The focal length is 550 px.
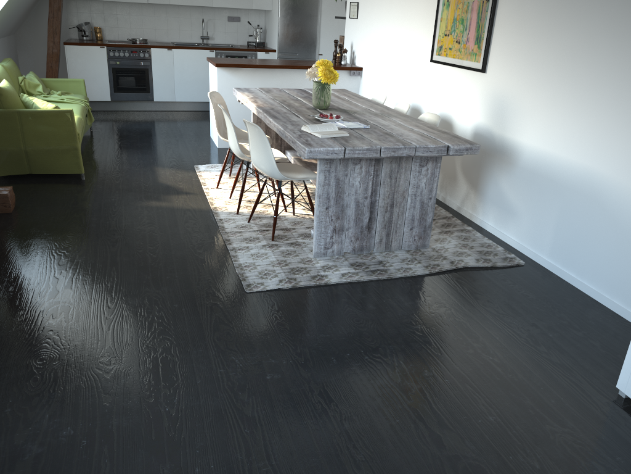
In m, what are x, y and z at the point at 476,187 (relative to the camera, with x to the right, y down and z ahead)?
(1.27, -0.39, 4.32)

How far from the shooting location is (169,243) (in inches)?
144

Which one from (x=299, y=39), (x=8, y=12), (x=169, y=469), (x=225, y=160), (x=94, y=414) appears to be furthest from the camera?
(x=299, y=39)

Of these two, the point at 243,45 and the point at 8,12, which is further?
the point at 243,45

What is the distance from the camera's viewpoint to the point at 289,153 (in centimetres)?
510

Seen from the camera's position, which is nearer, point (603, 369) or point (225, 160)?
point (603, 369)

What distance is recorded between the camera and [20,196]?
4337mm

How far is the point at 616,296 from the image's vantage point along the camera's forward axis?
310 cm

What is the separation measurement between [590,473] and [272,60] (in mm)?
5606

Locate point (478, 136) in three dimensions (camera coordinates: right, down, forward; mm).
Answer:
(1267, -783, 4247)

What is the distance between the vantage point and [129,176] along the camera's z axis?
4975 millimetres

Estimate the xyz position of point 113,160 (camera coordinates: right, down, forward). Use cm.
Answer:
(-202, -77, 546)

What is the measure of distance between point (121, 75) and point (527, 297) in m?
6.51

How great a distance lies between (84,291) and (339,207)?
5.15ft

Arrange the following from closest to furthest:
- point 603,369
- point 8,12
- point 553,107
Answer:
point 603,369 → point 553,107 → point 8,12

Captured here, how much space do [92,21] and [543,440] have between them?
815 cm

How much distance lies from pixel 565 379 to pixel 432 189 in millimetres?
1527

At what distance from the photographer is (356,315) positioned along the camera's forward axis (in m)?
2.92

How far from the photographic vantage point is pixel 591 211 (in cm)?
323

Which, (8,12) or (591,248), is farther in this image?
(8,12)

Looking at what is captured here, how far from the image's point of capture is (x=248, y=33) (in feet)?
28.4

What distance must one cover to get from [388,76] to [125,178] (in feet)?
9.22

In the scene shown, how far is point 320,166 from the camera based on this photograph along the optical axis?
3312 millimetres
